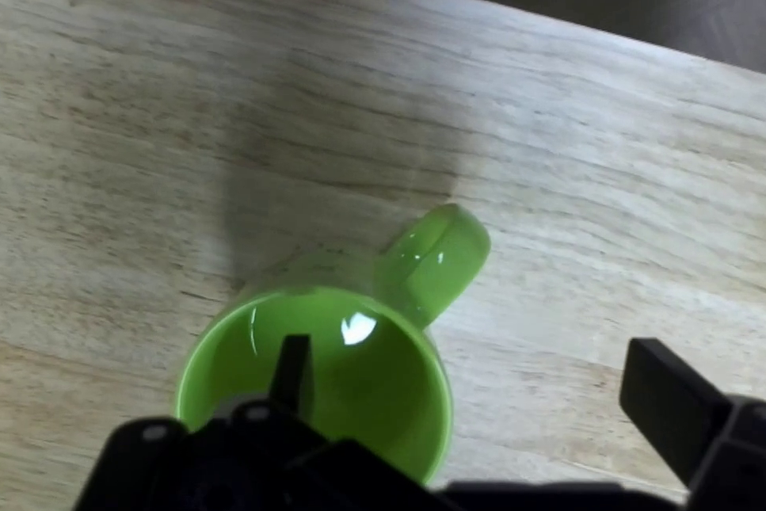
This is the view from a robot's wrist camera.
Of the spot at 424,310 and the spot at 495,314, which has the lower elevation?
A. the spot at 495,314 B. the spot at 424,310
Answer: A
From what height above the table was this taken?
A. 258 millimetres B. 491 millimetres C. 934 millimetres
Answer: A
